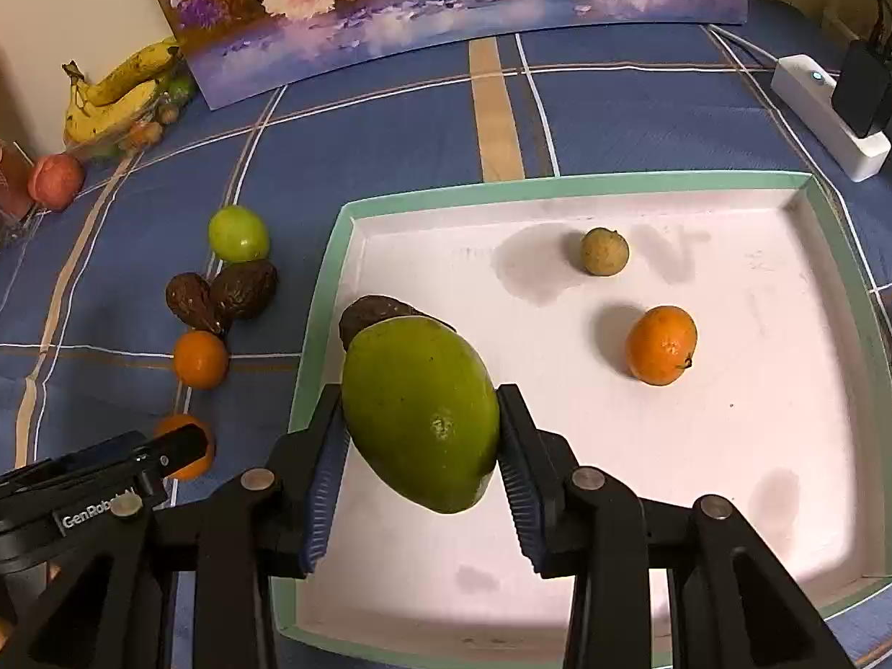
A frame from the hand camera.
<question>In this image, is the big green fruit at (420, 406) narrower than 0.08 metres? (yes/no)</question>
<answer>Yes</answer>
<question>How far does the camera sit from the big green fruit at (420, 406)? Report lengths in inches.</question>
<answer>3.7 inches</answer>
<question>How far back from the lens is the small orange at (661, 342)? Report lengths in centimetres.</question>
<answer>15.9 centimetres</answer>
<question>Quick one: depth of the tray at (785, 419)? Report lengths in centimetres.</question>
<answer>14.7 centimetres</answer>
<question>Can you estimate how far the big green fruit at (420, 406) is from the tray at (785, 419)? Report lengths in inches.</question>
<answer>7.3 inches</answer>
